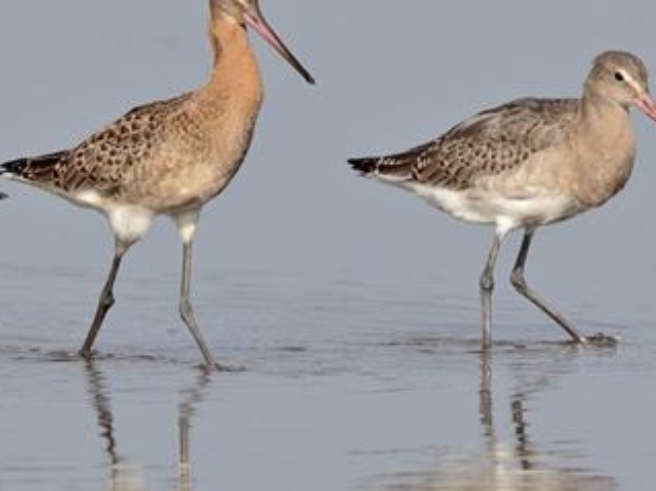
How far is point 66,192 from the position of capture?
48.1 ft

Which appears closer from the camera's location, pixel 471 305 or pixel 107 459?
pixel 107 459

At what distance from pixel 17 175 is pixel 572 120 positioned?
281 cm

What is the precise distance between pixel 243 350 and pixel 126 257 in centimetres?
251

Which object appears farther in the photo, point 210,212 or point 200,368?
point 210,212

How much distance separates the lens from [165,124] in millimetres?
14209

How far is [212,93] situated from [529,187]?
2.05 meters

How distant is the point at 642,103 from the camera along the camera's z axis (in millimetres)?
15548

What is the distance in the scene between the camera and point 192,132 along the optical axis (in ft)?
46.3

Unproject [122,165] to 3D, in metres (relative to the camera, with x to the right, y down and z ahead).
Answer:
(-0.93, -0.36, 14.24)

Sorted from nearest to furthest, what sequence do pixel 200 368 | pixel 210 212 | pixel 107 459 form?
pixel 107 459
pixel 200 368
pixel 210 212

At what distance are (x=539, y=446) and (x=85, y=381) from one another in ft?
7.03

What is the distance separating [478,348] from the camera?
14210 millimetres

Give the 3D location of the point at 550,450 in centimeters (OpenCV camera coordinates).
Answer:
(80, 74, 1145)

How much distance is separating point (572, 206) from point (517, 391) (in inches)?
114

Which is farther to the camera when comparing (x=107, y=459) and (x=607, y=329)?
(x=607, y=329)

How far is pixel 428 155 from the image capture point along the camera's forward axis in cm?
1611

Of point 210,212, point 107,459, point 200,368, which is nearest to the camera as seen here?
point 107,459

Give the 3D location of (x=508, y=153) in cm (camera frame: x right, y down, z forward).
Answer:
(89, -46, 1566)

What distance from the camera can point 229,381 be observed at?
12875 millimetres

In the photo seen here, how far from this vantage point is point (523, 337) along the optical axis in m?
14.8

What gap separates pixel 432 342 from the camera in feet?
46.7

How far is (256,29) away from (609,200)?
309cm
